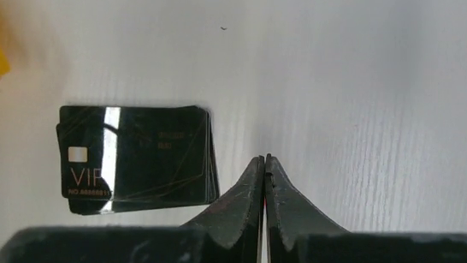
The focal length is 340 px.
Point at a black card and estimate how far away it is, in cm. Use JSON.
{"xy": [130, 158], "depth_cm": 19.0}
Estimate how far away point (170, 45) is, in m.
0.187
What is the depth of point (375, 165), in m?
0.186
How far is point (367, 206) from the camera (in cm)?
18.7
